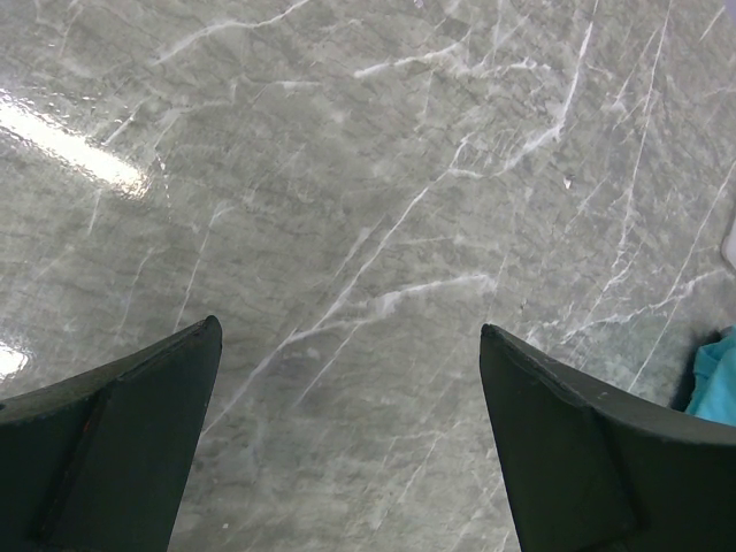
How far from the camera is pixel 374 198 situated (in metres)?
0.262

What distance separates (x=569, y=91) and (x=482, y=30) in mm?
97

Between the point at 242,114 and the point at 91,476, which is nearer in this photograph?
the point at 91,476

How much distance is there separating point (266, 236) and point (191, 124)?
2.45 inches

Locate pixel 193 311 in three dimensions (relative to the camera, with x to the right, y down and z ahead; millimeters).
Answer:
(-82, 15, 215)

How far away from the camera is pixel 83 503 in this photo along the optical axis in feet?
0.259

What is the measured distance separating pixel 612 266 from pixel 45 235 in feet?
1.330

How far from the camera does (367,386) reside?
0.269 meters

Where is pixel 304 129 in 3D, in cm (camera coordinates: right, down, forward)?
(-3.3, -7.9, 23.6)

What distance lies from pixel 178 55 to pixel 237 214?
0.247ft

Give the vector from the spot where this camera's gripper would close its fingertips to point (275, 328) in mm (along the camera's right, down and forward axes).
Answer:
(-42, 8, 87)

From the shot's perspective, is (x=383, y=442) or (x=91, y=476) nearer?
(x=91, y=476)

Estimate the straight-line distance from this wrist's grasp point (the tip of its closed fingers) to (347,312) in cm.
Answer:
10.9

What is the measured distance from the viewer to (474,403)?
0.317 metres

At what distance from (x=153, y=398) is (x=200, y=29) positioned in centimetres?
17.8

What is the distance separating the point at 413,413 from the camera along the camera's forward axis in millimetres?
289

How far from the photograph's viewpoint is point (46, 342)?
185mm

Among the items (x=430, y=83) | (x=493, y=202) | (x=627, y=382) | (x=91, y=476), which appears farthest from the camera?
(x=627, y=382)

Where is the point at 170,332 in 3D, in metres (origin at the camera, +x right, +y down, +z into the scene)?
(-0.092, 0.025, 0.210)

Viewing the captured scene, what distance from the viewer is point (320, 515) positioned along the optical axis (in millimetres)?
260

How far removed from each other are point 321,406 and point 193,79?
0.179 metres

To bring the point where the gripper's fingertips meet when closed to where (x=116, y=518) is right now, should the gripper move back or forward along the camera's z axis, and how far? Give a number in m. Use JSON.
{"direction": "back", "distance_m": 0.060}

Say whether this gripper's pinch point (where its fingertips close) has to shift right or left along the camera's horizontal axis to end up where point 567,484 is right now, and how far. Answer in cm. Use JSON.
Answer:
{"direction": "right", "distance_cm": 4.4}

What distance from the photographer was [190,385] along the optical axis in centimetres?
12.5

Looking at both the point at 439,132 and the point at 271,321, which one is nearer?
the point at 271,321

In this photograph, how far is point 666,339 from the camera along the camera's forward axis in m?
0.452

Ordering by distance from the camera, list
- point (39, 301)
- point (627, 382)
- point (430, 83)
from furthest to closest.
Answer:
point (627, 382), point (430, 83), point (39, 301)
